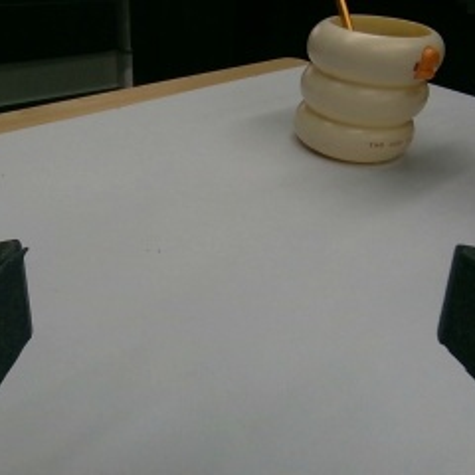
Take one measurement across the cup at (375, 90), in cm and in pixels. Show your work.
Real span ≈ 9.9 cm
Edges: (303, 69), (424, 105)
Apparent span = √((424 − 303)² + (105 − 69)²) = 126 px
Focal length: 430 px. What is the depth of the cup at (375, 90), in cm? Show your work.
Depth = focal length × real span ÷ apparent span = 430 × 9.9 ÷ 126 = 33.8 cm
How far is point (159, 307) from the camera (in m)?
0.23
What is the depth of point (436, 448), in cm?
17.2
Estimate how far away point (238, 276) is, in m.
0.25
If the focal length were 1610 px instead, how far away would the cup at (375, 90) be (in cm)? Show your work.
Depth = focal length × real span ÷ apparent span = 1610 × 9.9 ÷ 126 = 126.5 cm
